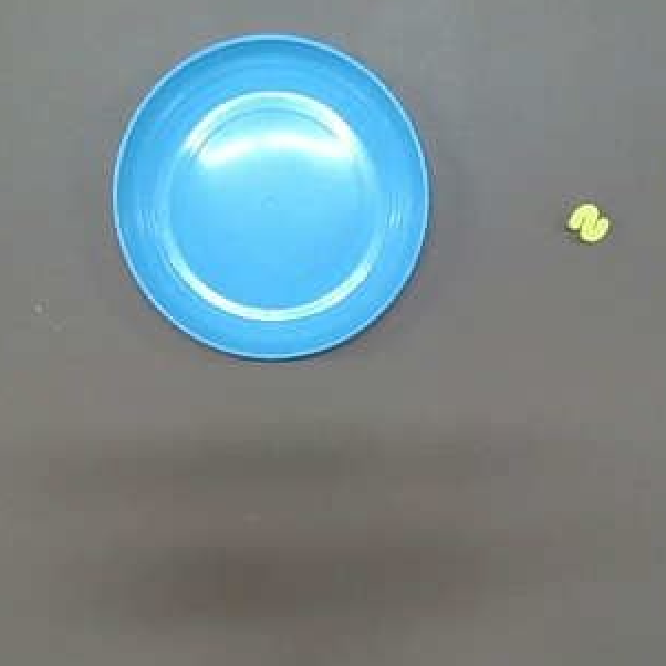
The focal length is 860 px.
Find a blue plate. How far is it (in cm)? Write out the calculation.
Location: (268, 171)
Edges: (158, 84), (384, 309)
Size in the image = √((384 - 158)² + (309 - 84)²) = 319 px
Physical size ≈ 19.8 cm
Distance from the camera = focal length · physical size / size in the image = 860 · 19.8 / 319 = 53.4 cm
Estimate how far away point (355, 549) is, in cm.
60.6
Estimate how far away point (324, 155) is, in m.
0.546
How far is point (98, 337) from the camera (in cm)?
57.7
